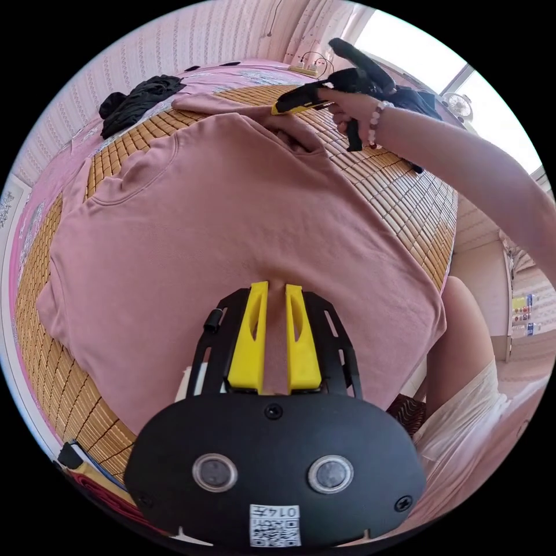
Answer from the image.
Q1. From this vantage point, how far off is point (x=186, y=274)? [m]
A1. 0.173

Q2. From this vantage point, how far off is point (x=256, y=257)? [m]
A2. 0.187

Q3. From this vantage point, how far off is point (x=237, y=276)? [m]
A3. 0.178

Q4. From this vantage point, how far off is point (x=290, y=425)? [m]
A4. 0.041

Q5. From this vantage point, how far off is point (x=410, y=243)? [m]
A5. 0.264

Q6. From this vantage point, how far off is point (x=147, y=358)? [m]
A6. 0.145

